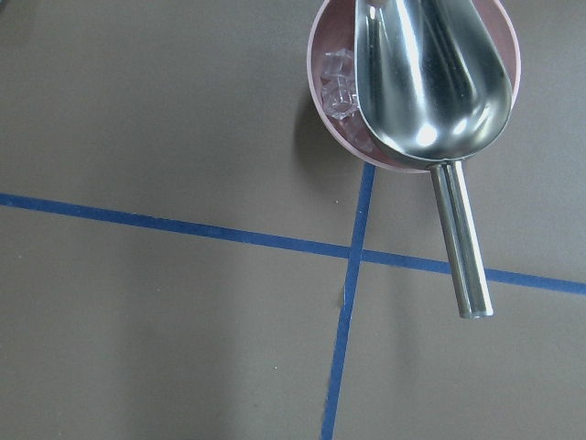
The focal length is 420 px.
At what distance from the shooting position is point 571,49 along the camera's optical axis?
37.5 centimetres

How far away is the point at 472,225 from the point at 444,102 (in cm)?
8.1

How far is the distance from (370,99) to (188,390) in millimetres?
273

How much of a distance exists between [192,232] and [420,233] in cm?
19.5

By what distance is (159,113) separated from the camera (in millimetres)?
356

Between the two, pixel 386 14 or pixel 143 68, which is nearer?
pixel 386 14

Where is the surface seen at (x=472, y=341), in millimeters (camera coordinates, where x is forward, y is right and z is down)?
(369, 156, 107)

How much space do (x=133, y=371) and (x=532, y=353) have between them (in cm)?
34.4

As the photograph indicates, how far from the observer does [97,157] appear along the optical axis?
1.157 feet

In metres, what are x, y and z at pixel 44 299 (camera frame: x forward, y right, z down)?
(0.349, -0.206, 0.067)

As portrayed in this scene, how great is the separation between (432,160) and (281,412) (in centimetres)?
24.3

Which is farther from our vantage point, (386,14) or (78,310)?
(78,310)

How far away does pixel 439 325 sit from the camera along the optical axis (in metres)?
0.367

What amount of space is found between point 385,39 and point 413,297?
210mm

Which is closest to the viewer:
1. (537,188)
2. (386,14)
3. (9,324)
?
(386,14)

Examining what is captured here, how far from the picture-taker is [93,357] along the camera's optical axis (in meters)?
0.351

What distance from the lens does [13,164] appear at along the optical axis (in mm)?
349

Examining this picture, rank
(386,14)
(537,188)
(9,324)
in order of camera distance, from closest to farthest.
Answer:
(386,14)
(9,324)
(537,188)

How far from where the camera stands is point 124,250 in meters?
0.353

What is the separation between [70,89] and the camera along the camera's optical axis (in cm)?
35.2

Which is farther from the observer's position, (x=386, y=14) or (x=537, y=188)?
(x=537, y=188)

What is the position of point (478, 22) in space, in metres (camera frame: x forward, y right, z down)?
(0.271, 0.118, -0.126)

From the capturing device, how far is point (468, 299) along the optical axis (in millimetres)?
251
